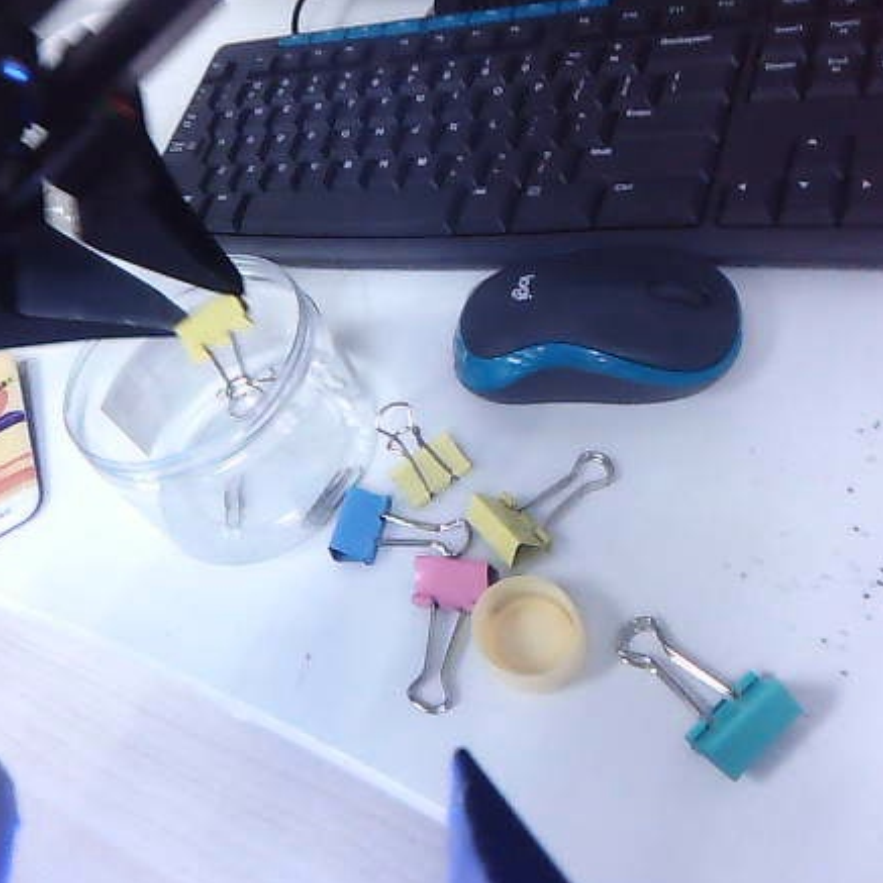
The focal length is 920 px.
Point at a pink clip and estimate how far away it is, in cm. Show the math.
Position in the image: (447, 582)
Endpoints: (414, 579), (485, 587)
Apparent size = sqrt((485 - 414)^2 + (587 - 579)^2) = 71 px
Actual size ≈ 2.4 cm
Distance = focal length * actual size / apparent size = 920 * 2.4 / 71 = 31.1 cm
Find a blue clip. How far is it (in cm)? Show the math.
Position in the image: (358, 540)
Endpoints: (337, 520), (451, 557)
Apparent size = sqrt((451 - 337)^2 + (557 - 520)^2) = 120 px
Actual size ≈ 4.3 cm
Distance = focal length * actual size / apparent size = 920 * 4.3 / 120 = 33.0 cm
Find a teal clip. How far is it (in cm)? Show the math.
Position in the image: (740, 728)
Endpoints: (638, 617), (768, 747)
Apparent size = sqrt((768 - 638)^2 + (747 - 617)^2) = 184 px
Actual size ≈ 4.8 cm
Distance = focal length * actual size / apparent size = 920 * 4.8 / 184 = 24.0 cm
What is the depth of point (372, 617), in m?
0.309
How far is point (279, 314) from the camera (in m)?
0.335
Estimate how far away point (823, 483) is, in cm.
27.5
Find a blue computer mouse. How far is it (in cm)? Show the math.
Position in the image: (591, 324)
Endpoints: (459, 324), (738, 324)
Apparent size = 738 - 459 = 279 px
Actual size ≈ 9.2 cm
Distance = focal length * actual size / apparent size = 920 * 9.2 / 279 = 30.3 cm
